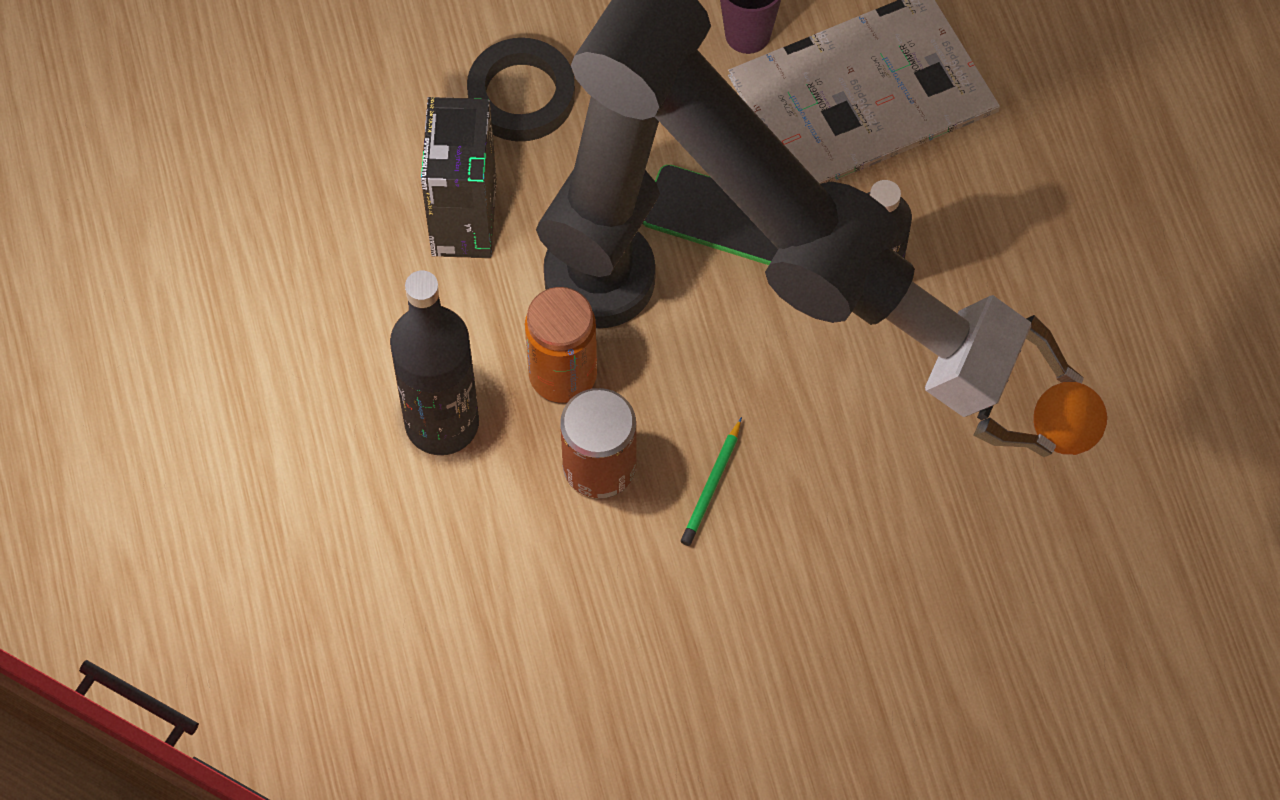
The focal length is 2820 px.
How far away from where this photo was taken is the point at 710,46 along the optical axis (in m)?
3.049

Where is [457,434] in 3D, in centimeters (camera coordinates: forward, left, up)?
(281.0, 18.2, -3.4)

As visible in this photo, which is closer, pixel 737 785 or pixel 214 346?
pixel 737 785

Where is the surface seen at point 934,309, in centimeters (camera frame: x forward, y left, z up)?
(258.5, -27.0, 8.3)

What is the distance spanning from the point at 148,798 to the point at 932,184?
119.6cm

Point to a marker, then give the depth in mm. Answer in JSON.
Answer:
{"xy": [710, 485], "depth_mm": 2819}

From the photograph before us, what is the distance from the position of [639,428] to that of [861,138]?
407 mm

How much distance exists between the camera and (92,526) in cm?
281.1

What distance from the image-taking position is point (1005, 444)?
2610mm

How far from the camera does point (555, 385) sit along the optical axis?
282.7 centimetres

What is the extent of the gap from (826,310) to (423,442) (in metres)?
0.480

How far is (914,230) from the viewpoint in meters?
2.954

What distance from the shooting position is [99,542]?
280.4 cm

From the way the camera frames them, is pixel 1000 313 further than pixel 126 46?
No

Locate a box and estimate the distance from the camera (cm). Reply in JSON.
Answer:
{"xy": [459, 177], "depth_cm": 279.1}

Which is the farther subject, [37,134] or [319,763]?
[37,134]

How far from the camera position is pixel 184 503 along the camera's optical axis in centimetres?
282.2

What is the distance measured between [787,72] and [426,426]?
1.899ft

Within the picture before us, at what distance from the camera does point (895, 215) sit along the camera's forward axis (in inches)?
110.62
